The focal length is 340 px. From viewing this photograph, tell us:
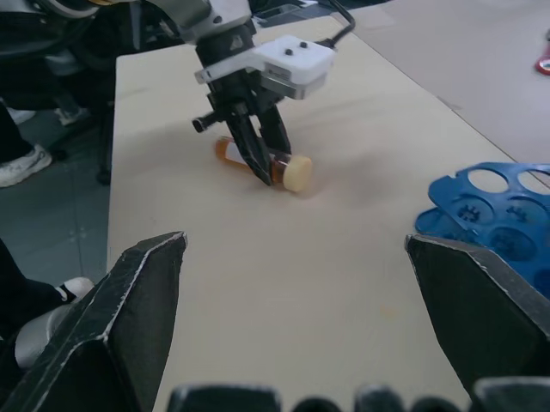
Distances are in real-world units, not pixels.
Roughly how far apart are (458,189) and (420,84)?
0.810 feet

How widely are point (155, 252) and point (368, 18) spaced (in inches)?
26.30

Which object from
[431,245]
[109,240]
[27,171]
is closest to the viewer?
[431,245]

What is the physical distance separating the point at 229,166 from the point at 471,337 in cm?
30.5

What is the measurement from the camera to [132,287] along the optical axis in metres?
0.07

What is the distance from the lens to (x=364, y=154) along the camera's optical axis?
1.166 ft

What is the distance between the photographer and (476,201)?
0.25 m

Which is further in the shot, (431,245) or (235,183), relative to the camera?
(235,183)

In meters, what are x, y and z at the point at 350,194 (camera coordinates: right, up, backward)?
(0.075, 0.011, -0.319)

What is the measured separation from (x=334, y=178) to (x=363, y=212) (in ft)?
0.16

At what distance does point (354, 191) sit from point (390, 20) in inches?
17.24

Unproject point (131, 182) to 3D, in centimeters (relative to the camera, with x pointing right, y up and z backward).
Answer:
(-14.8, 2.5, -35.8)

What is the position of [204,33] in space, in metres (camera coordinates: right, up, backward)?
(-0.053, 0.139, -0.271)

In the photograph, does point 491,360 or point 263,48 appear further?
point 263,48

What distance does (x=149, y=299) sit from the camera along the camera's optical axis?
0.234 feet

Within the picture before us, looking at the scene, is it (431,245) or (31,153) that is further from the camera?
(31,153)

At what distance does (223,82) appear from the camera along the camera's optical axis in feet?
0.93

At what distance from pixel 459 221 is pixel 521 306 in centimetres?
19.8

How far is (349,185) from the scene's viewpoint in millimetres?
326

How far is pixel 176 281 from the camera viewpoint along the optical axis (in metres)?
0.09

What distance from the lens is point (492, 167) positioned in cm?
26.2

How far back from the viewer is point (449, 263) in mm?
80

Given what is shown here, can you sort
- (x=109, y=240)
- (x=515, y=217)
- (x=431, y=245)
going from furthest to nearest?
(x=109, y=240) > (x=515, y=217) > (x=431, y=245)
